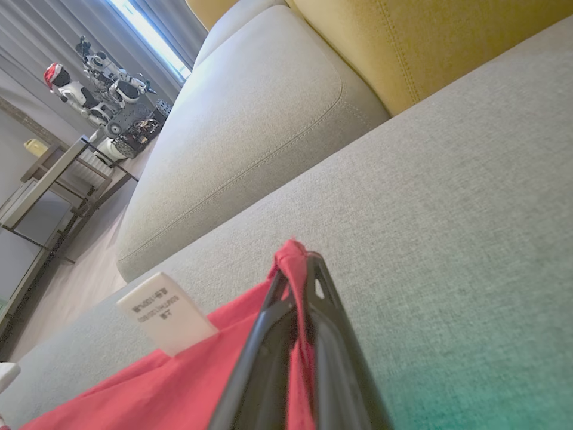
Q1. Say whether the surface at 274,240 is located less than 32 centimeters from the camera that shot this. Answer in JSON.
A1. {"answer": true}

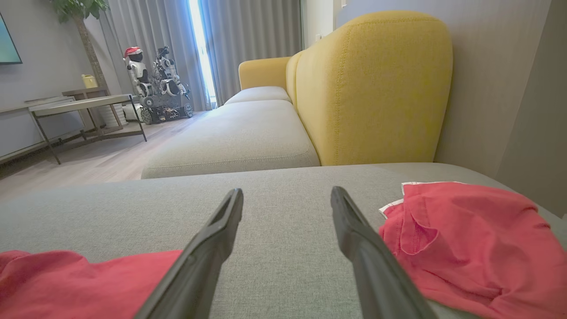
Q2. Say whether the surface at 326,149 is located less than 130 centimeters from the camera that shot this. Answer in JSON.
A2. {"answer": true}

